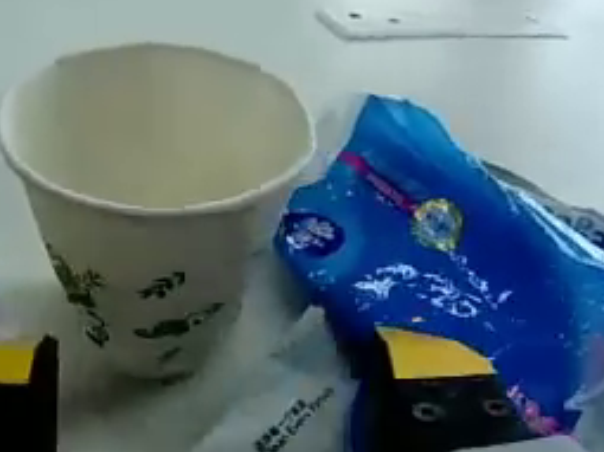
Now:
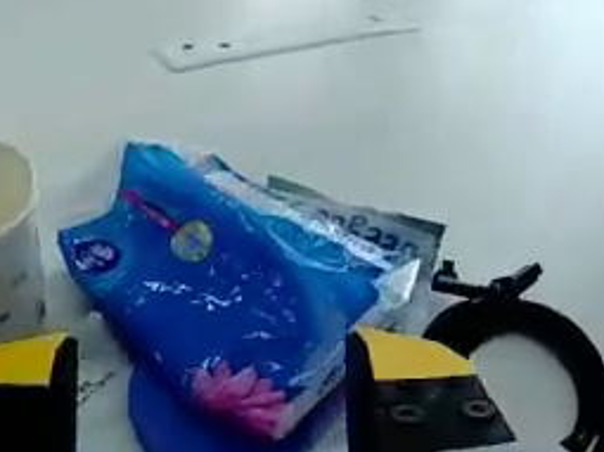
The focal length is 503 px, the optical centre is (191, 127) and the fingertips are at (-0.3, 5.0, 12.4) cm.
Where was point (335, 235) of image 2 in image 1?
[571, 235]
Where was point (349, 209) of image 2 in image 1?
[571, 208]
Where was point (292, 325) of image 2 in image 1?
[562, 335]
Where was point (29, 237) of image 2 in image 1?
[284, 197]
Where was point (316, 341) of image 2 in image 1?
[590, 356]
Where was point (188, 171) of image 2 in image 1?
[441, 137]
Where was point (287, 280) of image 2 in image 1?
[555, 280]
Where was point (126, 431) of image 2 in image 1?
out of view
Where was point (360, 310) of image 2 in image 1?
out of view
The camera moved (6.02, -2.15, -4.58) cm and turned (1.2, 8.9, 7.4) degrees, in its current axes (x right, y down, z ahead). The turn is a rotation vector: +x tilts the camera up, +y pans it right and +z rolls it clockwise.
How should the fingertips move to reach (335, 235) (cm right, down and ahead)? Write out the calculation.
In image 1: (571, 235)
Lens distortion: too large to triangulate
Depth ≈ 22.2 cm
Right of the camera ≈ 6.6 cm
Down from the camera ≈ 5.0 cm
From the fingertips = (right, down, depth) - fingertips = (6.6, 5.0, 22.2) - (-0.3, 5.0, 12.4) = (6.9, 0.0, 9.8) cm
Between the fingers? no
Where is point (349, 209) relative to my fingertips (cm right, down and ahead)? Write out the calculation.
In image 1: (571, 208)
Lens distortion: too large to triangulate
Depth ≈ 23.8 cm
Right of the camera ≈ 7.8 cm
Down from the camera ≈ 4.1 cm
From the fingertips = (right, down, depth) - fingertips = (7.8, 4.1, 23.8) - (-0.3, 5.0, 12.4) = (8.1, -0.9, 11.4) cm
Between the fingers? no
